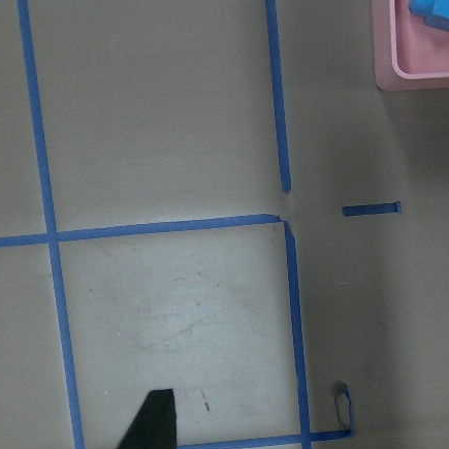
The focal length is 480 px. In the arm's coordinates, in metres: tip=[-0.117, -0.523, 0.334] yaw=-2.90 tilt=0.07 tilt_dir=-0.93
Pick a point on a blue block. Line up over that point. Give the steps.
Blue block: pixel (446, 0)
Spot straight below the gripper: (311, 264)
Offset right in the picture ≈ 0.130 m
Offset up in the picture ≈ 0.251 m
Picture right, in the arm's axes = (cos(yaw), sin(yaw)) = (cos(-2.90), sin(-2.90)) = (-0.971, -0.239)
Picture up, in the arm's axes = (-sin(yaw), cos(yaw)) = (0.239, -0.971)
Move = offset right × picture right + offset up × picture up = 0.130 × (-0.971, -0.239) + 0.251 × (0.239, -0.971) = (-0.066, -0.275) m
New position = tip + move = (-0.117, -0.523) + (-0.066, -0.275) = (-0.183, -0.798) m
Length of the move = √((-0.066)² + (-0.275)²) = 0.283 m
Already lined up (within 0.02 m)? 0.283 ≥ 0.02, so no
